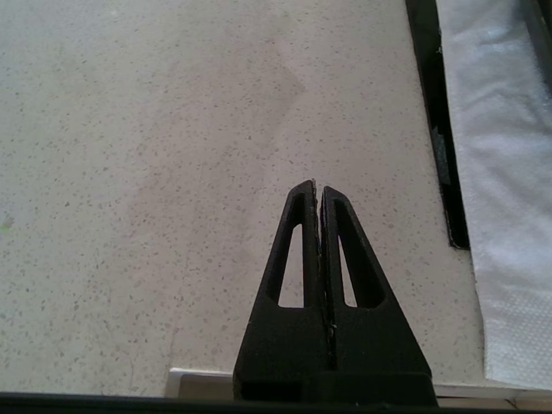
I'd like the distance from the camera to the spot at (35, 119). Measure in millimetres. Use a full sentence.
The camera depth at the spot at (35, 119) is 314 millimeters.
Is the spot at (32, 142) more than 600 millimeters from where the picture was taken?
no
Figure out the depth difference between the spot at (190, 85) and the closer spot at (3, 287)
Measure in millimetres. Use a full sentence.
The range offset of the spot at (190, 85) beyond the spot at (3, 287) is 92 millimeters.
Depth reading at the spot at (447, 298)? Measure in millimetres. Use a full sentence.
The estimated depth of the spot at (447, 298) from the camera is 250 millimeters.
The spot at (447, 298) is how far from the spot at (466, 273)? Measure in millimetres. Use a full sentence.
The segment joining the spot at (466, 273) and the spot at (447, 298) has a length of 25 millimeters.
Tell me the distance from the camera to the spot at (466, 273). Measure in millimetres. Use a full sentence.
Relative to the camera, the spot at (466, 273) sits at a depth of 259 millimeters.
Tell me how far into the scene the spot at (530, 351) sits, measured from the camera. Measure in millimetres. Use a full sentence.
The range from the camera to the spot at (530, 351) is 235 millimeters.
